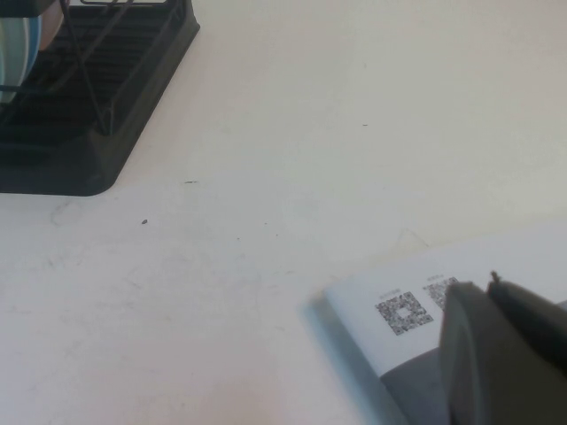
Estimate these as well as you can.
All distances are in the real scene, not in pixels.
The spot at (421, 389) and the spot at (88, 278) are 19.0cm apart.
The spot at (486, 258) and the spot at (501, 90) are 21.4cm apart.
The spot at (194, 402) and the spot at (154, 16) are 40.4cm apart.
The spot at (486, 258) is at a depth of 30.2cm.
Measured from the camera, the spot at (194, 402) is 24.5cm away.
